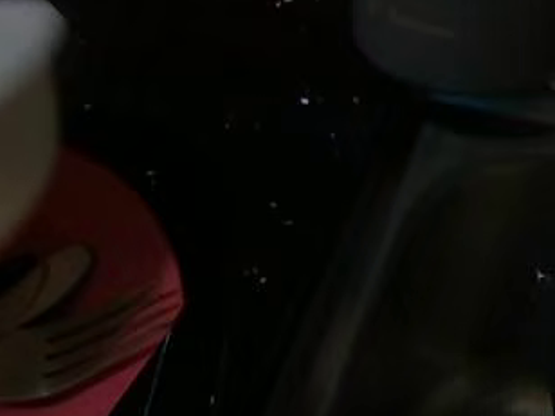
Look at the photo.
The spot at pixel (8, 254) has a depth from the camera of 0.226 meters.
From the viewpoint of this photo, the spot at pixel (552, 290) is 0.103 meters away.
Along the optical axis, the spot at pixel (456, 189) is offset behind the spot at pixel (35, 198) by 0.134 meters.
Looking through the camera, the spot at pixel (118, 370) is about 0.192 meters away.
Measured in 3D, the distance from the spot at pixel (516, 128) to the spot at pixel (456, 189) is 0.040 meters.
